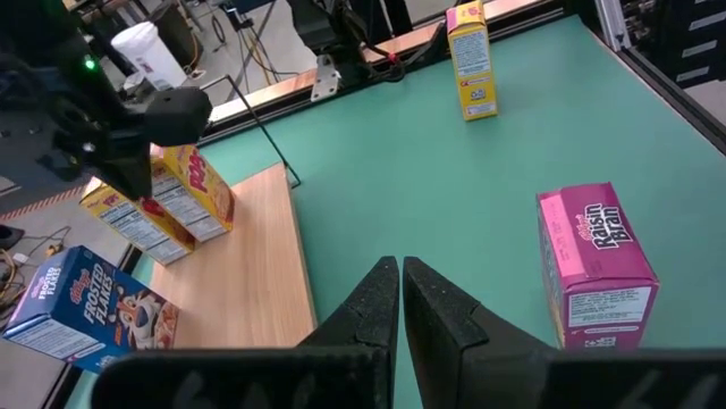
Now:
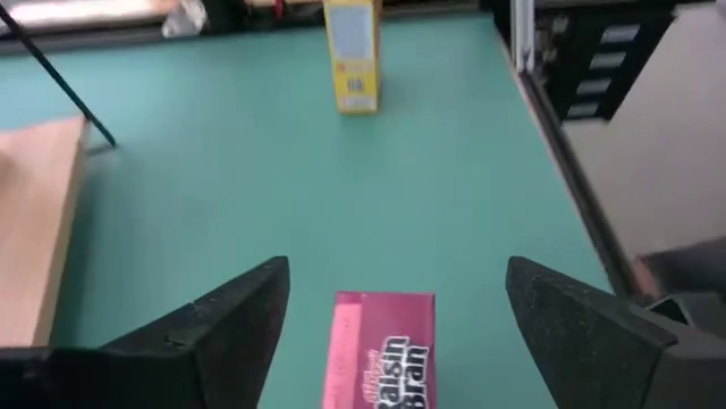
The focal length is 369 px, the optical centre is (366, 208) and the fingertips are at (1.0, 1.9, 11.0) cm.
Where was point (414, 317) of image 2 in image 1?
[601, 194]
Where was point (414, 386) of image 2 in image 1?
[616, 227]
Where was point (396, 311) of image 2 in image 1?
[586, 193]
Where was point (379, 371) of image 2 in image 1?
[587, 223]
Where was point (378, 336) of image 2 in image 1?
[579, 207]
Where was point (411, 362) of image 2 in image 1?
[608, 215]
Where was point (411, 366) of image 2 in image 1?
[609, 217]
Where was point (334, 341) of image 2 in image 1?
[546, 218]
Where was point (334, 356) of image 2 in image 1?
[550, 224]
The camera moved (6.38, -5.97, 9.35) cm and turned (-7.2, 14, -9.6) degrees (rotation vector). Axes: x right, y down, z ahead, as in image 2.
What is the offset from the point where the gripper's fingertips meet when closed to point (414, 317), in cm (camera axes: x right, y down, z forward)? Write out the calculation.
Match in image 1: (601, 194)
Lens distortion: small
Corrected for the turn = (601, 194) rotated by (7.2, -14, 9.6) degrees = (493, 180)
Shift in y = 180 - 317 = -137 px
Pixels from centre = 180 - 208 = -28 px
Depth = (focal length × move down - pixels from centre × move ahead) / shift = (369 × (-5.97) - (-28) × 9.35) / (-137) = (-2202.93 - (-261.8)) / (-137) = -1941.13 / (-137) = 14.2 cm
Right of the camera = (x - centre x) × depth / focal length = (414 - 366) × 14.2 / 369 = 1.8 cm
Down from the camera = (y - centre y) × depth / focal length = (317 - 208) × 14.2 / 369 = 4.2 cm
From the fingertips = (right, down, depth) - fingertips = (1.8, 4.2, 14.2) - (1.0, 1.9, 11.0) = (0.8, 2.3, 3.2) cm
If I closed now, would that point be between the fingertips? no
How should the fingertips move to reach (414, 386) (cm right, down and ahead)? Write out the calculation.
Match in image 1: (616, 227)
Lens distortion: small
Corrected for the turn = (616, 227) rotated by (7.2, -14, 9.6) degrees = (499, 211)
Shift in y = 211 - 386 = -175 px
Pixels from centre = 211 - 208 = 3 px
Depth = (focal length × move down - pixels from centre × move ahead) / shift = (369 × (-5.97) - 3 × 9.35) / (-175) = (-2202.93 - 28.05) / (-175) = -2230.98 / (-175) = 12.7 cm
Right of the camera = (x - centre x) × depth / focal length = (414 - 366) × 12.7 / 369 = 1.7 cm
Down from the camera = (y - centre y) × depth / focal length = (386 - 208) × 12.7 / 369 = 6.1 cm
From the fingertips = (right, down, depth) - fingertips = (1.7, 6.1, 12.7) - (1.0, 1.9, 11.0) = (0.7, 4.2, 1.7) cm
If I closed now, would that point be between the fingertips? no
